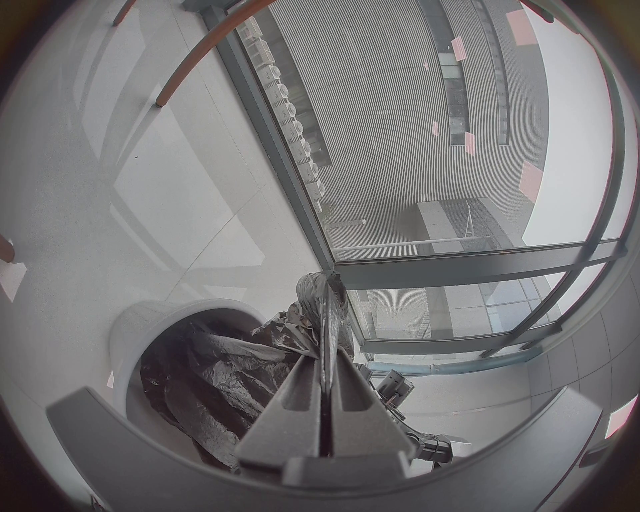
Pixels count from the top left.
Prompt: the depth at point (239, 182)? Roughly is fine.
Response: about 45 centimetres

Prompt: From the camera's viewpoint, is point (241, 295) closer in than point (176, 156)?
Response: no

Prompt: Figure out whether point (286, 111) or point (223, 114) is nearer the camera.
Response: point (223, 114)

Prompt: the depth at point (196, 246)? Roughly is fine.
Response: about 33 centimetres

Prompt: How far off is point (203, 149) from whoever took this picture? Roughly is fine.
Response: about 33 centimetres

Prompt: how far away is point (241, 295) from point (196, 246)
Roughly is fine.
Response: about 19 centimetres

